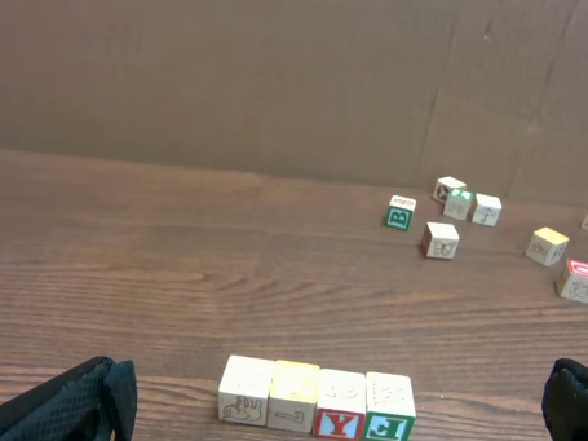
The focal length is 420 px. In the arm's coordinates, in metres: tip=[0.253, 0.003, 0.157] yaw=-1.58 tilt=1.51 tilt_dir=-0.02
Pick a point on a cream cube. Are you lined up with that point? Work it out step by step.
Cream cube: at (248, 373)
Going straight down, the gripper lands: below the picture
Offset right in the picture ≈ -0.028 m
Offset up in the picture ≈ 0.122 m
Picture right, in the arm's axes = (cos(yaw), sin(yaw)) = (cos(-1.58), sin(-1.58)) = (-0.009, -1.000)
Picture up, in the arm's axes = (-sin(yaw), cos(yaw)) = (1.000, -0.009)
Move = offset right × picture right + offset up × picture up = -0.028 × (-0.009, -1.000) + 0.122 × (1.000, -0.009) = (0.122, 0.027) m
Goal = tip + move = (0.253, 0.003) + (0.122, 0.027) = (0.375, 0.030) m
Distance to move = √(0.122² + 0.027²) = 0.125 m
Lined up (within 0.02 m)? 0.125 ≥ 0.02, so no
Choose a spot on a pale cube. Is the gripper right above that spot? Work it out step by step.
Pale cube: at (441, 238)
Going straight down, the gripper lands: below the picture
Offset right in the picture ≈ 0.147 m
Offset up in the picture ≈ 0.325 m
Picture right, in the arm's axes = (cos(yaw), sin(yaw)) = (cos(-1.58), sin(-1.58)) = (-0.009, -1.000)
Picture up, in the arm's axes = (-sin(yaw), cos(yaw)) = (1.000, -0.009)
Move = offset right × picture right + offset up × picture up = 0.147 × (-0.009, -1.000) + 0.325 × (1.000, -0.009) = (0.324, -0.150) m
Goal = tip + move = (0.253, 0.003) + (0.324, -0.150) = (0.577, -0.147) m
Distance to move = √(0.324² + (-0.150)²) = 0.357 m
Lined up (within 0.02 m)? 0.357 ≥ 0.02, so no
